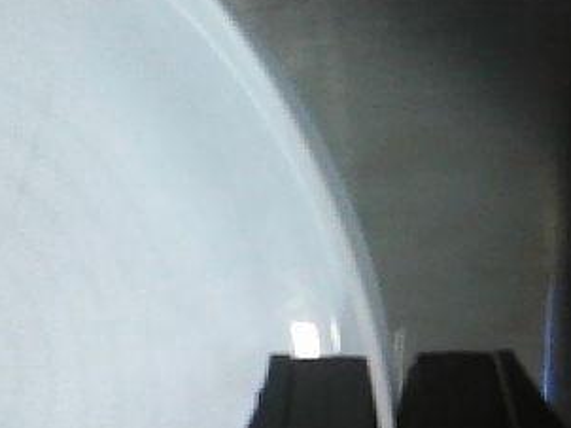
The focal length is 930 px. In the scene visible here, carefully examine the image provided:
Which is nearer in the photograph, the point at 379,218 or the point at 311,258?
the point at 311,258

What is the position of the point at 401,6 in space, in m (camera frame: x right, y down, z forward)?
(0.028, -0.051, 0.226)

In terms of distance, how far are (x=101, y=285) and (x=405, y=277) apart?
3.21 inches

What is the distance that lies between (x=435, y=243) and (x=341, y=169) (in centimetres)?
2.9

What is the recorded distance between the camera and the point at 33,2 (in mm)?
165

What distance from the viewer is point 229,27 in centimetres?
13.2

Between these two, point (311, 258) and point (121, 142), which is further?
point (121, 142)

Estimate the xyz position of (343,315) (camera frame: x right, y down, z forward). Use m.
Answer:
(0.008, 0.014, 0.134)

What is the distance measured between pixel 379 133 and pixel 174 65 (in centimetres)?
8.8

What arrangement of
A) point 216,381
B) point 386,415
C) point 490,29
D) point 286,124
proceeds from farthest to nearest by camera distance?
1. point 490,29
2. point 216,381
3. point 286,124
4. point 386,415

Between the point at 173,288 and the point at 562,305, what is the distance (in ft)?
0.311

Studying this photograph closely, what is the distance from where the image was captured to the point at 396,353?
22.9 cm

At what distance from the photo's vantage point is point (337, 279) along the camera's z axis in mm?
134

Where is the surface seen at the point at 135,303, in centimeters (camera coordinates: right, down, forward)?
(-2.6, 1.6, 16.9)

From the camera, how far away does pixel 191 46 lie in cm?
13.9

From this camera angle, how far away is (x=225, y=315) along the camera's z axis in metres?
0.157

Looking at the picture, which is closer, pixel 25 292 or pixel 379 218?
pixel 25 292

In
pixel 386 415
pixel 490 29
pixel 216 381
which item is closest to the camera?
pixel 386 415

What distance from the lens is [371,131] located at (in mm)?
226

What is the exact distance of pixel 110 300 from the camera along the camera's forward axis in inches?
6.76

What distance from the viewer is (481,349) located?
0.750 feet

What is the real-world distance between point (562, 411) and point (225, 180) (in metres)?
0.109
